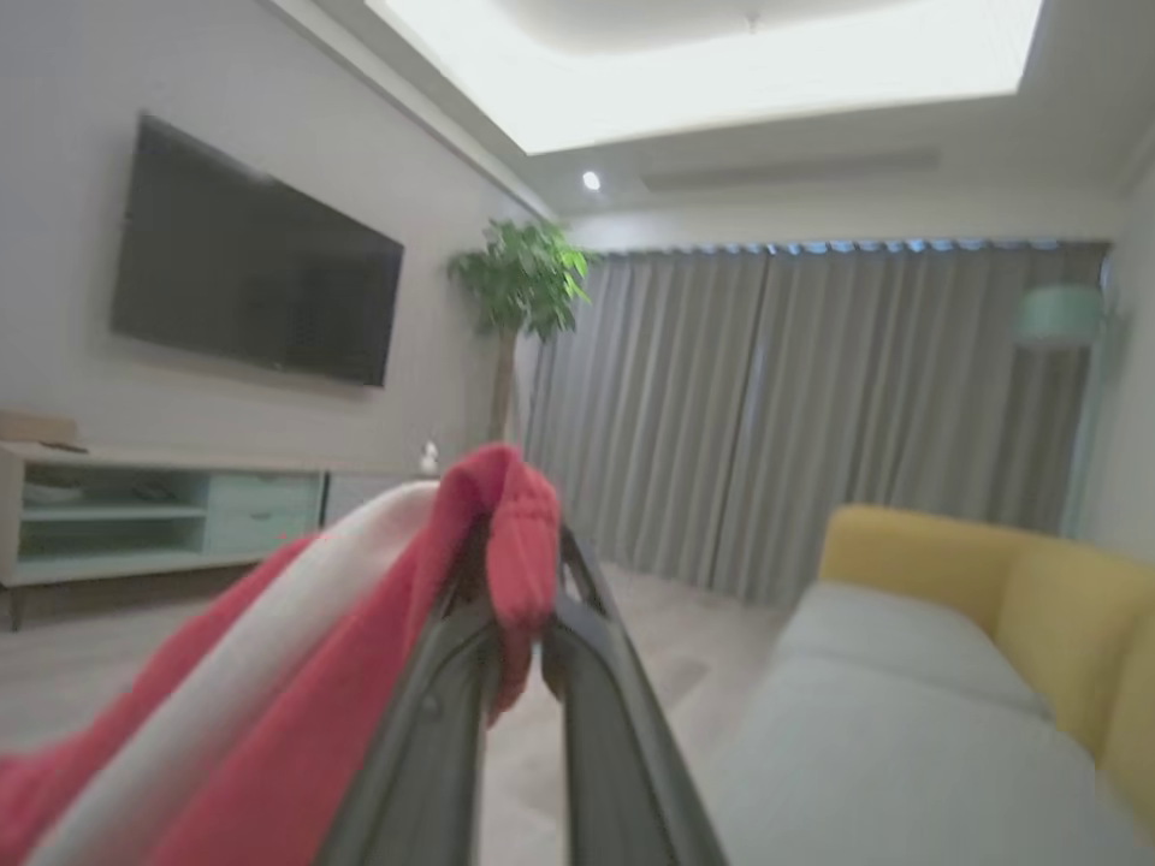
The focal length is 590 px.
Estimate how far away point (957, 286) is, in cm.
295.4
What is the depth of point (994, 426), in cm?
286.8
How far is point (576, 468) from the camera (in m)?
4.06
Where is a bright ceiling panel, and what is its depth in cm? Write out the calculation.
Position in the image: (711, 58)
Endpoints: (444, 77), (1022, 77)
Span in the image = 1022 − 444 = 578 px
Actual span ≈ 225.7 cm
Depth = focal length × actual span / span in the image = 590 × 225.7 / 578 = 230.4 cm
